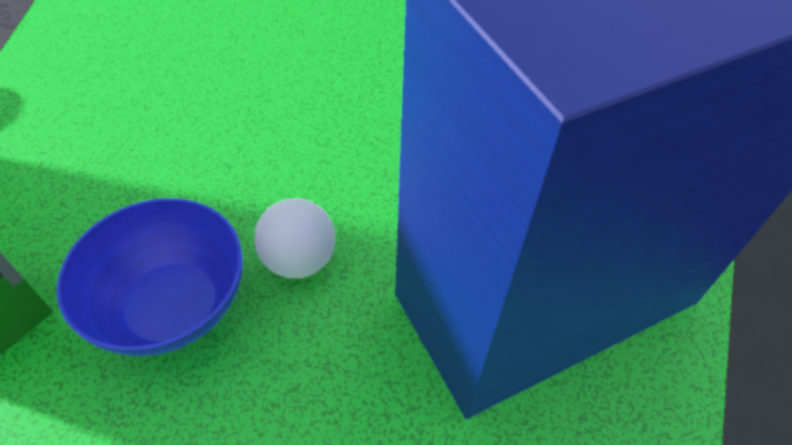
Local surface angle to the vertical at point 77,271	17°
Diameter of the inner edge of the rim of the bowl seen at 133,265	82 mm
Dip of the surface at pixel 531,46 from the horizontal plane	0°
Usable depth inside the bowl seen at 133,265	32 mm
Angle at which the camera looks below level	53°
